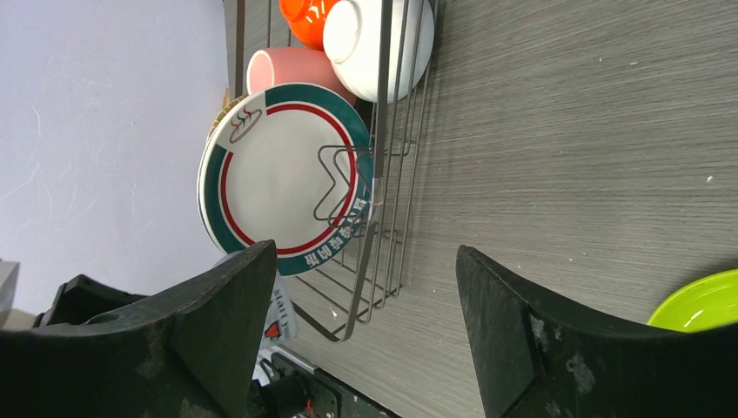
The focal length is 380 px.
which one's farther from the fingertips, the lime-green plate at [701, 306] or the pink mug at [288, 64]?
The pink mug.
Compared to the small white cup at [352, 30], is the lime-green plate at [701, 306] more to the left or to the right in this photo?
Right.
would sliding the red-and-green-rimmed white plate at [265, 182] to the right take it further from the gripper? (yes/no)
No.
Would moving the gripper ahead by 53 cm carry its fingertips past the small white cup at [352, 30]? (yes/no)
Yes.
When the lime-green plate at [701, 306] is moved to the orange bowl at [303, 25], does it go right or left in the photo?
Left.
